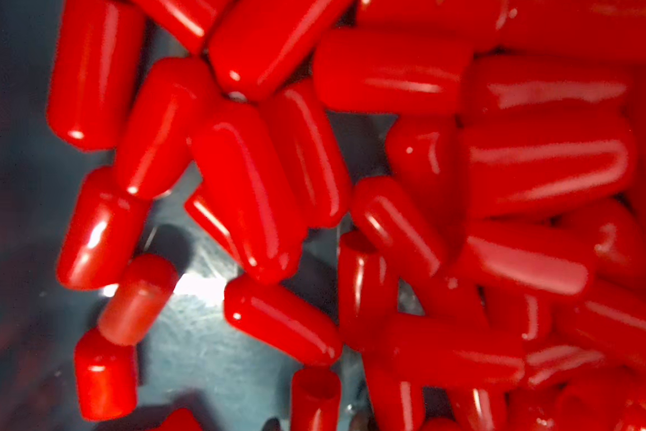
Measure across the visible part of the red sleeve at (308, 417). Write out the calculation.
True span: about 1.1 cm
Edge pixels: (291, 417), (338, 419)
Span in the image = sqrt((338 - 291)^2 + (419 - 417)^2) = 47 px
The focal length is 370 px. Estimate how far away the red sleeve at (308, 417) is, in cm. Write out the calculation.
Distance from the camera = focal length * true span / span in the image = 370 * 1.1 / 47 = 8.7 cm
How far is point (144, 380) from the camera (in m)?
0.094
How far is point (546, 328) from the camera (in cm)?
7.3
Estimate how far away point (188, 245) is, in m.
0.079
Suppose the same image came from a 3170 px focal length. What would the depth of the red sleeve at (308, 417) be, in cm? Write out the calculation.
Distance from the camera = focal length * true span / span in the image = 3170 * 1.1 / 47 = 74.2 cm
